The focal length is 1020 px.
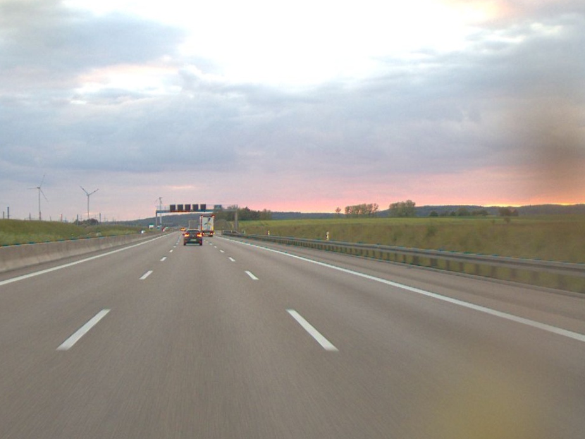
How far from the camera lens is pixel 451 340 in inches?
572

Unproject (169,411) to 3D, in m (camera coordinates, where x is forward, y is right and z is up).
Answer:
(8.53, -1.03, -1.54)

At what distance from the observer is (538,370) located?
11.5 metres

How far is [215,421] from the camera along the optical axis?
8.11 m

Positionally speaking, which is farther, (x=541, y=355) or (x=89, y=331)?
(x=89, y=331)

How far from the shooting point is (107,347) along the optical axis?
1304cm

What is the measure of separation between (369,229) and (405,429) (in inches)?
2619

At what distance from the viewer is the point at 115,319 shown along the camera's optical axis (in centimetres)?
1705

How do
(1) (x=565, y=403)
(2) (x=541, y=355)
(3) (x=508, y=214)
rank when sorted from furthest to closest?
(3) (x=508, y=214) → (2) (x=541, y=355) → (1) (x=565, y=403)

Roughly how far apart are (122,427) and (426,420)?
2.45m

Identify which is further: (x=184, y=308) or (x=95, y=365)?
(x=184, y=308)

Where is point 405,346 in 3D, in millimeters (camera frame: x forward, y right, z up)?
(13564, 1488, -1603)

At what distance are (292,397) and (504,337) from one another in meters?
6.44

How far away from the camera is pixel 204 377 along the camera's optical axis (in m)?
10.5

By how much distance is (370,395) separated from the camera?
9.61 meters

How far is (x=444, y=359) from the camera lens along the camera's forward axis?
1233 centimetres

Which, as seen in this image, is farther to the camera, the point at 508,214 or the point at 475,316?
the point at 508,214

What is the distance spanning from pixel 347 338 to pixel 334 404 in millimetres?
5596

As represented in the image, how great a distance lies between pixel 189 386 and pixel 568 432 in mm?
3646

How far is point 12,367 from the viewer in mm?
10969

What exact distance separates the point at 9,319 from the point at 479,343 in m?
7.63

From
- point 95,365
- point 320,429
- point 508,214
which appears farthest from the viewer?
point 508,214

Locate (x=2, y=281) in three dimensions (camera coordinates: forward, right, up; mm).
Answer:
(27634, -7950, -1638)
